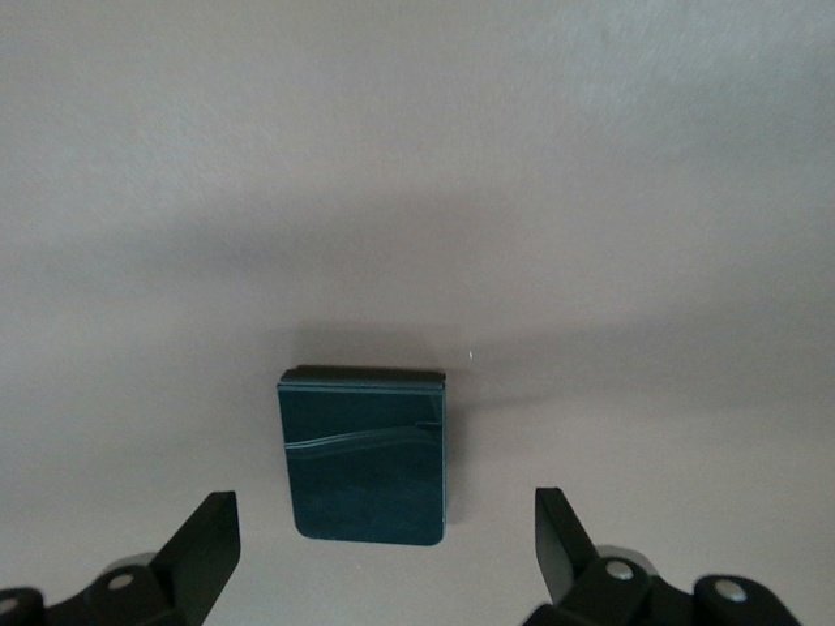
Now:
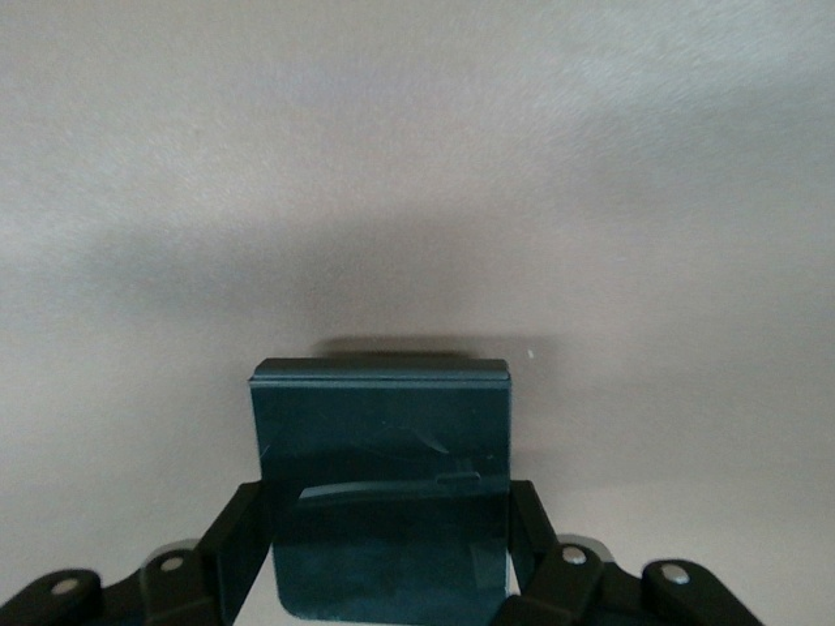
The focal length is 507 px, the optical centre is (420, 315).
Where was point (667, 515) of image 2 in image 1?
[575, 474]
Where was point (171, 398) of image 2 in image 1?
[208, 382]
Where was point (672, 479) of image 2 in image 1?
[578, 447]
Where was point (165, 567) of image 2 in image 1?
on the gripper
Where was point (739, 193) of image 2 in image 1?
[617, 241]
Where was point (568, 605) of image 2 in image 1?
on the gripper
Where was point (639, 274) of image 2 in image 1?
[546, 298]
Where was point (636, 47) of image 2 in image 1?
[536, 137]
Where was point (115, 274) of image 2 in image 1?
[167, 294]
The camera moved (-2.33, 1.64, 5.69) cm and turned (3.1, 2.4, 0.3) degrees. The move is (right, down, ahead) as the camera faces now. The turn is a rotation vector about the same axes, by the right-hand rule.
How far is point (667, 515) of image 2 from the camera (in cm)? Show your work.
In image 1: (575, 474)
Lens distortion: small
Without the rotation = (575, 474) rotated by (-3.1, -2.4, -0.3) degrees = (556, 502)
Parallax in x = 556 - 667 = -111 px
Pixels from centre = 556 - 420 = 136 px
Depth = (focal length · move right - pixels from centre · move ahead) / parallax = (507 · (-2.33) - 136 · 5.69) / (-111) = (-1181.31 - 773.84) / (-111) = -1955.15 / (-111) = 17.6 cm
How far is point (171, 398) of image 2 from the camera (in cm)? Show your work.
In image 1: (208, 382)
Lens distortion: small
Without the rotation = (208, 382) rotated by (-3.1, -2.4, -0.3) degrees = (181, 413)
Parallax in y = 413 - 398 = 15 px
Pixels from centre = 413 - 315 = 98 px
Depth = (focal length · move down - pixels from centre · move ahead) / parallax = (507 · 1.64 - 98 · 5.69) / 15 = (831.48 - 557.62) / 15 = 273.86 / 15 = 18.3 cm
